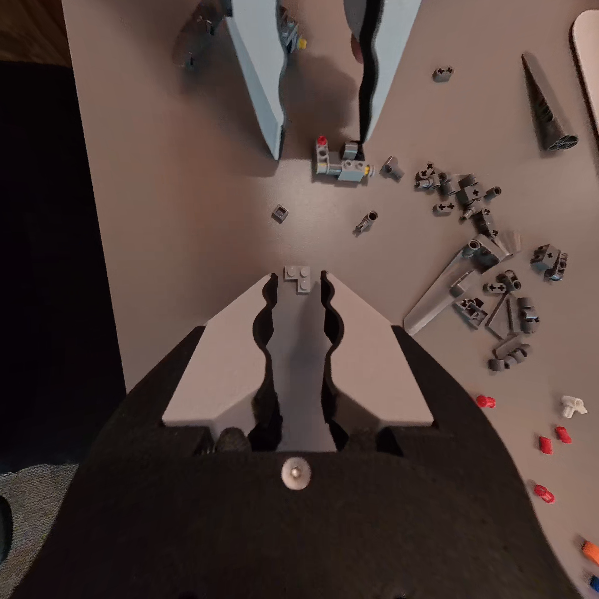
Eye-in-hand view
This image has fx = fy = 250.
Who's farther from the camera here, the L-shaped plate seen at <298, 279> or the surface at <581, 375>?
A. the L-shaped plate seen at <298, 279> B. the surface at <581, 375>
B
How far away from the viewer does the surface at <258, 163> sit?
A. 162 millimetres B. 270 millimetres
A
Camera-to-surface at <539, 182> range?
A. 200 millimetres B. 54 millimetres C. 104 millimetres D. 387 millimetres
A
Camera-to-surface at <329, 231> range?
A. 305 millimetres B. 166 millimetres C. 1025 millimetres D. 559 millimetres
B
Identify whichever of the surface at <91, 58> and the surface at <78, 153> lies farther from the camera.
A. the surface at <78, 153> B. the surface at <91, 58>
A
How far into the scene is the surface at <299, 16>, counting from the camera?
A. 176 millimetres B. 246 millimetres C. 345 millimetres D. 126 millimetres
A
